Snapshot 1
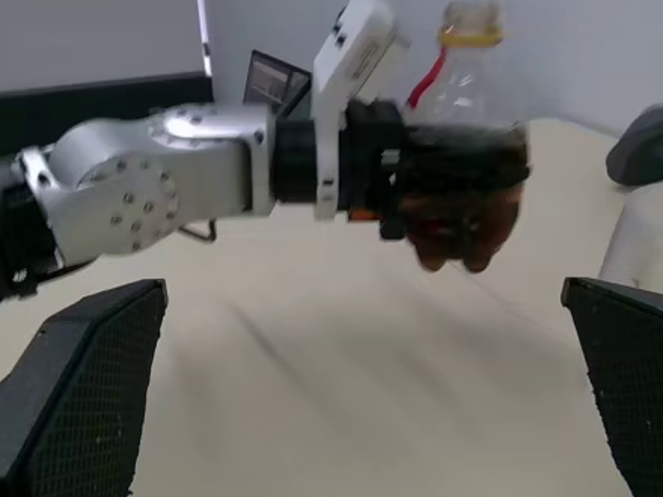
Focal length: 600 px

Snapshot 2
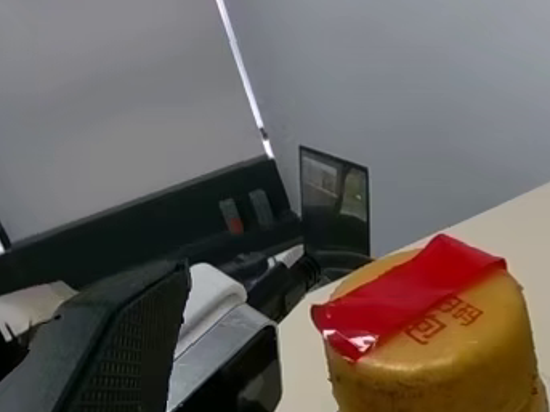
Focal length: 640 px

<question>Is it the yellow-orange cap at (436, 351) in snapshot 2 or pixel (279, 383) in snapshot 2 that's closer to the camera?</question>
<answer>The yellow-orange cap at (436, 351) in snapshot 2 is closer.</answer>
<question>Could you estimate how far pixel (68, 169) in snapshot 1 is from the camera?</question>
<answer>Approximately 0.278 metres.</answer>
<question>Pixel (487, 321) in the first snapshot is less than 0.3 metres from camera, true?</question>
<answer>No</answer>
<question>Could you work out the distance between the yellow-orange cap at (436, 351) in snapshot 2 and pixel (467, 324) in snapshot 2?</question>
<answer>Close to 0.006 metres.</answer>
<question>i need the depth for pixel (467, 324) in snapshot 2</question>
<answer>Somewhere near 0.079 metres.</answer>
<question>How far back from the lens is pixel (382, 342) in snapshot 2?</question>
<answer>0.079 metres, roughly.</answer>
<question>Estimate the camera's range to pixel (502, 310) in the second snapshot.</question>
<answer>It's roughly 0.081 metres from the lens.</answer>
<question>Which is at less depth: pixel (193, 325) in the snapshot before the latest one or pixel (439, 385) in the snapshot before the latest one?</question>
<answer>It looks like pixel (439, 385) in the snapshot before the latest one is nearer.</answer>
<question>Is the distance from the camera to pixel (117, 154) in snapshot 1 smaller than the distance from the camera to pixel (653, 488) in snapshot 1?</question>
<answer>No</answer>
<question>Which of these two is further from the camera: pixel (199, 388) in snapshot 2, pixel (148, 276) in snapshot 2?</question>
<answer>Pixel (199, 388) in snapshot 2.</answer>
